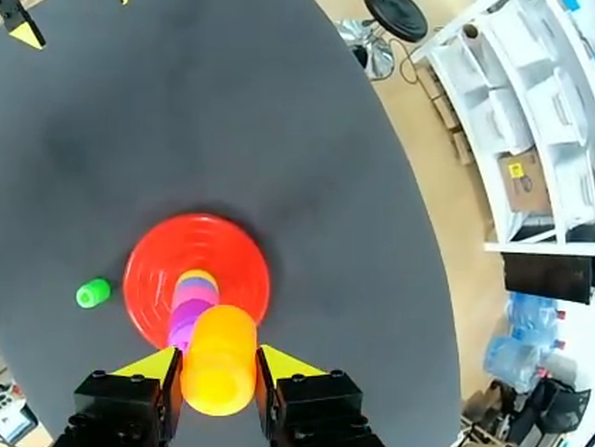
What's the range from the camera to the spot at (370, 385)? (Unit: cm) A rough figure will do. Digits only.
40
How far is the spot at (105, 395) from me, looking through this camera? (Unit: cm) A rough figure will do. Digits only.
6
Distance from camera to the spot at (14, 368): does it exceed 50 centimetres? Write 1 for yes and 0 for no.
0
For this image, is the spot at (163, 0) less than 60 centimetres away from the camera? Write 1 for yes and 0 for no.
1
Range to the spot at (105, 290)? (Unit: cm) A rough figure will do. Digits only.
28
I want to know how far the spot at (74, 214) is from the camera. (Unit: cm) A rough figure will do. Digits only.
29
